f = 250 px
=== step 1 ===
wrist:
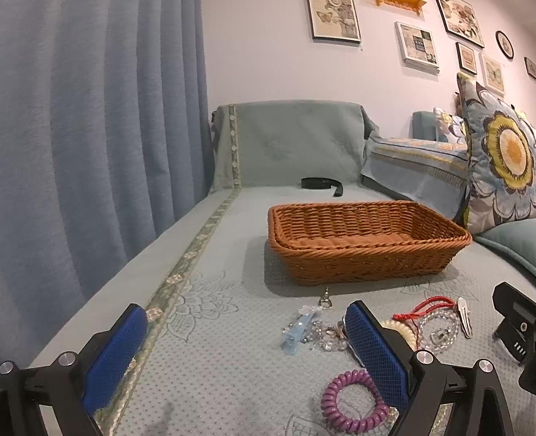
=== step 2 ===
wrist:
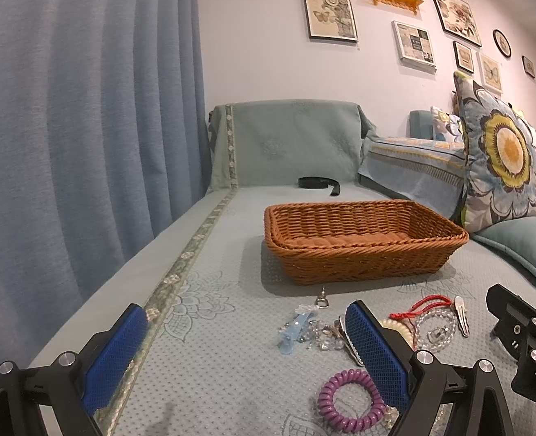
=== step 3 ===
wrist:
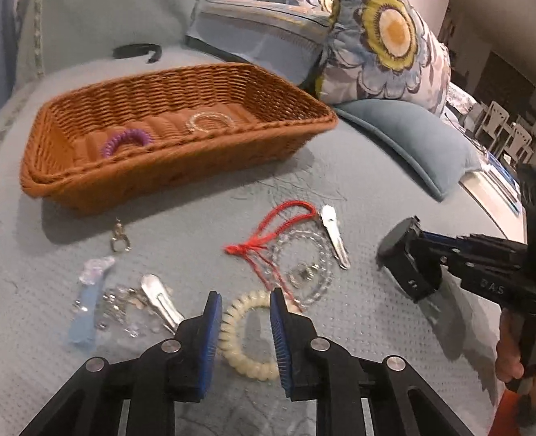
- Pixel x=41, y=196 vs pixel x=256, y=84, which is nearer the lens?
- pixel x=41, y=196
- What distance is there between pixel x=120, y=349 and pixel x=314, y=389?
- 11.6 centimetres
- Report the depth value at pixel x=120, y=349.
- 11.3 centimetres
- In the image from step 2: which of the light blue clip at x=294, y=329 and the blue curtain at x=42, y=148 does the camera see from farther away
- the blue curtain
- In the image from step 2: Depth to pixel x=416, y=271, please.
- 30.0 centimetres
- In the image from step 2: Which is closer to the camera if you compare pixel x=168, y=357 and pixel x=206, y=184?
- pixel x=168, y=357
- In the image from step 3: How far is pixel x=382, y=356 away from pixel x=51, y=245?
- 26.3 centimetres
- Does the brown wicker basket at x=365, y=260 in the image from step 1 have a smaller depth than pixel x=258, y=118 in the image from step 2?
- yes
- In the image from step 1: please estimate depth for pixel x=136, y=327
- 9.0 centimetres
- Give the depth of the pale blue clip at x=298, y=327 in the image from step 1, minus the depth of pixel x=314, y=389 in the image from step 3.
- 15.5 centimetres
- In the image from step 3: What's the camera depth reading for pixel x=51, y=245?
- 14.3 centimetres
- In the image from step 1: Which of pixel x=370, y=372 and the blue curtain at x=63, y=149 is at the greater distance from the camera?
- the blue curtain at x=63, y=149
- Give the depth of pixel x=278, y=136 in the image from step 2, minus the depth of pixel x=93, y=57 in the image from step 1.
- 84.7 centimetres
